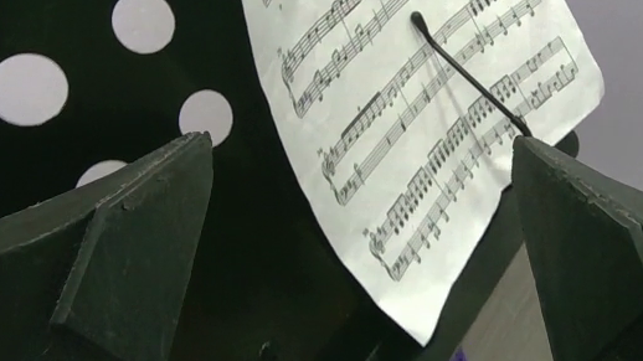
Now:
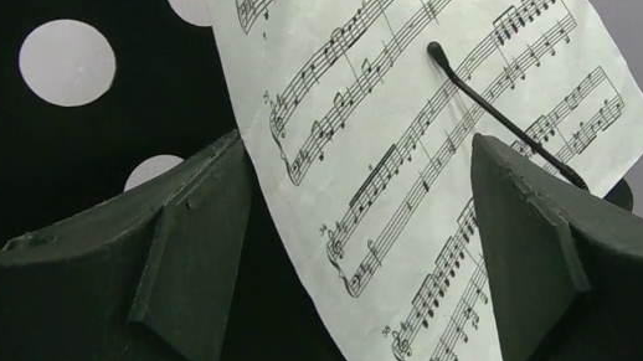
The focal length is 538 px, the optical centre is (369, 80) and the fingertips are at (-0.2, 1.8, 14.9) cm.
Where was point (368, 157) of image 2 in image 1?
[357, 100]
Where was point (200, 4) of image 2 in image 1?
out of view
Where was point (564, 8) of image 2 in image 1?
out of view
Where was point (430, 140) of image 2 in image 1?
[409, 90]
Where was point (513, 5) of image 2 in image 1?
out of view
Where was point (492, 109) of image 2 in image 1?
[461, 70]
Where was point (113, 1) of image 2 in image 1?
out of view
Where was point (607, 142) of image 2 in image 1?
[561, 100]
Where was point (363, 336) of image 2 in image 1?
[347, 234]
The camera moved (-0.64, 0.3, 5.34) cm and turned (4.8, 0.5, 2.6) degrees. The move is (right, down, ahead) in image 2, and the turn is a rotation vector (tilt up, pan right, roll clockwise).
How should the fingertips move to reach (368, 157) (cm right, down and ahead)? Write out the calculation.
In image 1: (357, 100)
Lens distortion: small
Without the rotation = (357, 100) rotated by (-4.8, -0.5, -2.6) degrees = (354, 146)
Parallax in x = 354 − 368 = -14 px
Pixels from centre = 354 − 369 = -15 px
Depth = (focal length × move right − pixels from centre × move ahead) ÷ parallax = (538 × (-0.64) − (-15) × 5.34) ÷ (-14) = (-344.32 − (-80.1)) ÷ (-14) = -264.22 ÷ (-14) = 18.9 cm
Right of the camera = (x − centre x) × depth ÷ focal length = (368 − 369) × 18.9 ÷ 538 = 0.0 cm
Down from the camera = (y − centre y) × depth ÷ focal length = (157 − 80) × 18.9 ÷ 538 = 2.7 cm
From the fingertips = (right, down, depth) − fingertips = (0.0, 2.7, 18.9) − (-0.2, 1.8, 14.9) = (0.2, 0.9, 4.0) cm
Would the fingertips close on that exact spot? no
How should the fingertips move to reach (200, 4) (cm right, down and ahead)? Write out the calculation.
In image 1: out of view, so can't triangulate
Depth by eye ≈ 15.2 cm
Right of the camera = (x − centre x) × depth ÷ focal length = (200 − 369) × 15.2 ÷ 538 = -4.8 cm
Down from the camera = (y − centre y) × depth ÷ focal length = (4 − 80) × 15.2 ÷ 538 = -2.1 cm
From the fingertips = (right, down, depth) − fingertips = (-4.8, -2.1, 15.2) − (-0.2, 1.8, 14.9) = (-4.6, -3.9, 0.3) cm
Would the fingertips close on that exact spot? no
